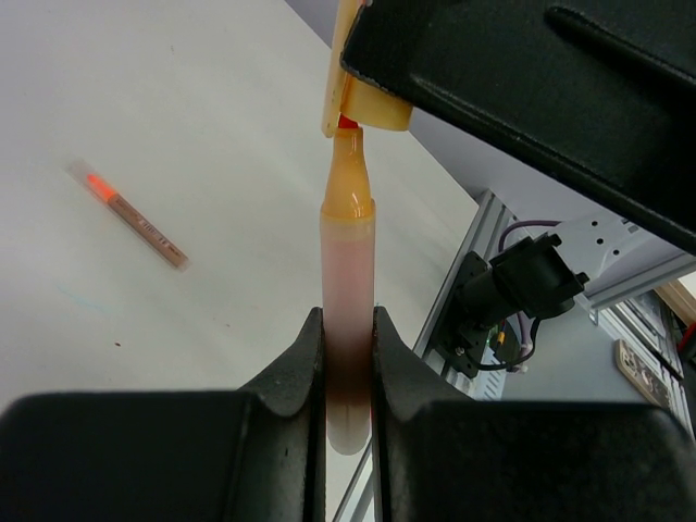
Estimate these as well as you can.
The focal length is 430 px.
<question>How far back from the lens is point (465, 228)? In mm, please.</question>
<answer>667 millimetres</answer>
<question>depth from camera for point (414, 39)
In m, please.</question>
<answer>0.075 metres</answer>
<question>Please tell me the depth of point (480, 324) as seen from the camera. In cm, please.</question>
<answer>52.9 centimetres</answer>
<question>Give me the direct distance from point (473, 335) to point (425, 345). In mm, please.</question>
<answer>77 millimetres</answer>
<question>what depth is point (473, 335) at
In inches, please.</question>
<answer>20.5 inches</answer>
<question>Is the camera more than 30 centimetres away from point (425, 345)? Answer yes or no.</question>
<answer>Yes</answer>
